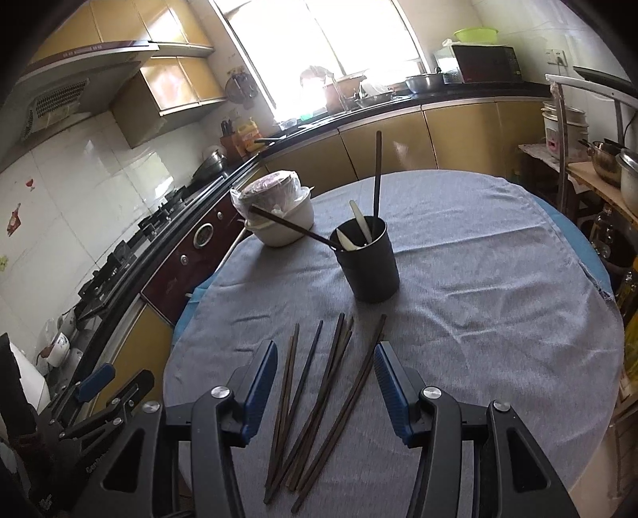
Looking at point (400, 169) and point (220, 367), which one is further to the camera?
point (400, 169)

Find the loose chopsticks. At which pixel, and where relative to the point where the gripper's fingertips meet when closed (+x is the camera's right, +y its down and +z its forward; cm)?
(322,400), offset (-0.2, 10.6, 13.9)

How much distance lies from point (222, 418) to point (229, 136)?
5.974 ft

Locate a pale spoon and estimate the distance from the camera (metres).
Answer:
(361, 225), 0.335 metres

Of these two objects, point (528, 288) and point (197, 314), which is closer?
point (528, 288)

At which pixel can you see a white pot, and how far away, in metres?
(283, 236), 0.553 metres

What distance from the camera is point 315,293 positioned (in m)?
0.415

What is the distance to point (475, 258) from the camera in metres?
0.324

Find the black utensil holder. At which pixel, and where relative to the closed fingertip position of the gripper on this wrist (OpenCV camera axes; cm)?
(369, 267), offset (5.7, -5.3, 17.5)

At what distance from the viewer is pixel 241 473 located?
22.4 centimetres

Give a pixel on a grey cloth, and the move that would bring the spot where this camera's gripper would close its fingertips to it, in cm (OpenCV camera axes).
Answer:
[479,279], offset (21.8, -3.9, 16.6)

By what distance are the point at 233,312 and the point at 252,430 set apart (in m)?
0.428

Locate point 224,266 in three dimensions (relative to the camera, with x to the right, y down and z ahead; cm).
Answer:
(-27.2, -4.0, 63.7)

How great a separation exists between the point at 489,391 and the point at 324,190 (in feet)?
3.949

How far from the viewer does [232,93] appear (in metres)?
1.280

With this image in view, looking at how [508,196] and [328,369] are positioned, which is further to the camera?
[508,196]

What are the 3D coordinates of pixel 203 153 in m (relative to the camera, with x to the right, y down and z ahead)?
(-0.858, -0.914, 1.431)

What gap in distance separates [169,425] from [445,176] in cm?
68.8

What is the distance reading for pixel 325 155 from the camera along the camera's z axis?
1098mm

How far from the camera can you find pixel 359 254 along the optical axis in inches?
11.42

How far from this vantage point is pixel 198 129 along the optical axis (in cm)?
142.7

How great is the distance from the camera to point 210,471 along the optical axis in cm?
4.5
